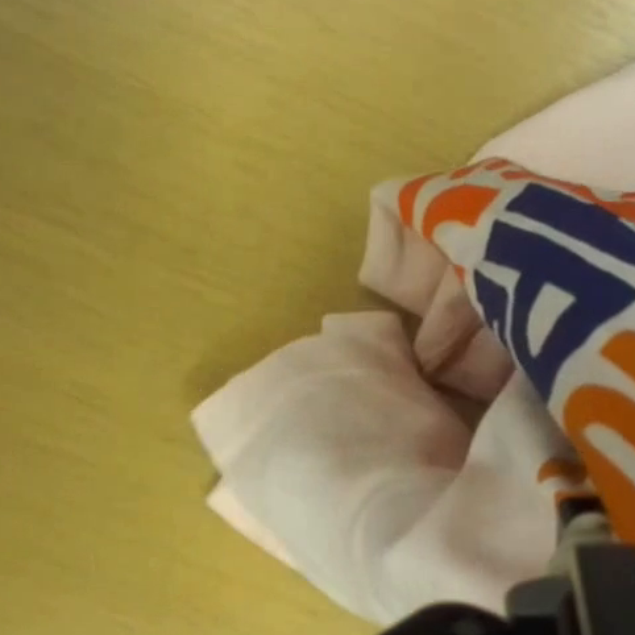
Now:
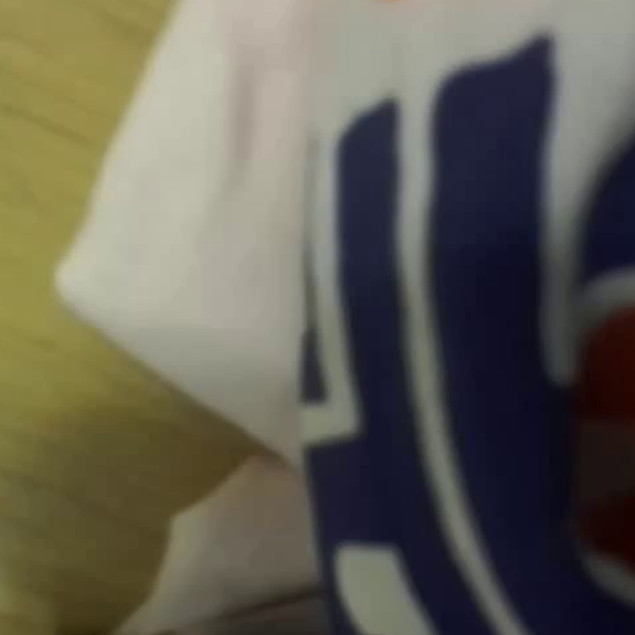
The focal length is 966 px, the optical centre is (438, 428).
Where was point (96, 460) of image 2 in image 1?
[346, 295]
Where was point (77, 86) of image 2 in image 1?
[349, 166]
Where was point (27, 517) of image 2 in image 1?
[322, 315]
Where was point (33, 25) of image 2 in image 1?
[337, 148]
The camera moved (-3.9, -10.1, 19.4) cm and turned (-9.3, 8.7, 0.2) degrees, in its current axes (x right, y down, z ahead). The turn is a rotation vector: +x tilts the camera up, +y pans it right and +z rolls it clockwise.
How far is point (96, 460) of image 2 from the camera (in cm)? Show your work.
Match in image 1: (346, 295)
Lens distortion: small
With the camera's turn undone = (346, 295) rotated by (9.3, -8.7, -0.2) degrees = (187, 124)
Shift in y = 124 − 460 = -336 px
Pixels from centre = 124 − 428 = -304 px
Depth = (focal length × move down − pixels from centre × move ahead) / shift = (966 × (-10.1) − (-304) × 19.4) / (-336) = (-9756.6 − (-5897.6)) / (-336) = -3859 / (-336) = 11.5 cm
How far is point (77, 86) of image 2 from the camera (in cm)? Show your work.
Match in image 1: (349, 166)
Lens distortion: small
With the camera's turn undone = (349, 166) rotated by (9.3, -8.7, -0.2) degrees = (186, -21)
Shift in x = 186 − 77 = 109 px
Pixels from centre = 186 − 438 = -252 px
Depth = (focal length × move right − pixels from centre × move ahead) / shift = (966 × (-3.9) − (-252) × 19.4) / 109 = (-3767.4 − (-4888.8)) / 109 = 1121.4 / 109 = 10.3 cm
